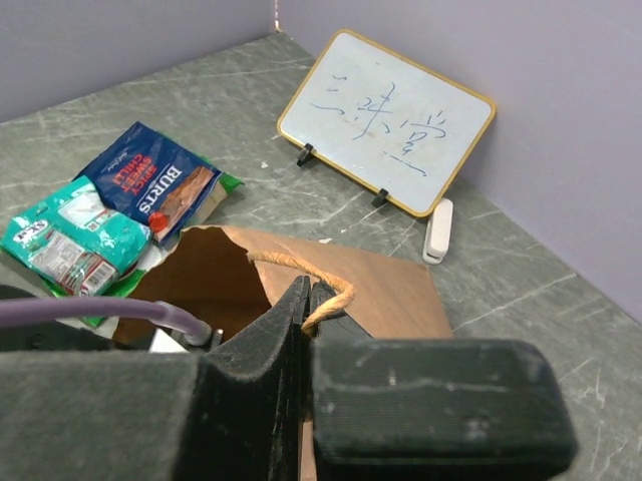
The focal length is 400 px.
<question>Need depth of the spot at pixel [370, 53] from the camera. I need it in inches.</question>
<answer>Its depth is about 25.5 inches.</answer>
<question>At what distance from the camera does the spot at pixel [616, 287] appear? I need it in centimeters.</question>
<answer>57.7 centimeters, roughly.</answer>
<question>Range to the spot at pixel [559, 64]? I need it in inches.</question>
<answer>It's roughly 19.6 inches from the lens.</answer>
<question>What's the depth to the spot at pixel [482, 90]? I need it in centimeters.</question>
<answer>Roughly 60.0 centimeters.</answer>
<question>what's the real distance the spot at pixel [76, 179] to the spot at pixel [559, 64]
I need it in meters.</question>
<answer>It comes to 0.672 meters.</answer>
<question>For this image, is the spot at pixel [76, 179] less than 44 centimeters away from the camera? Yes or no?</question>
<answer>no</answer>
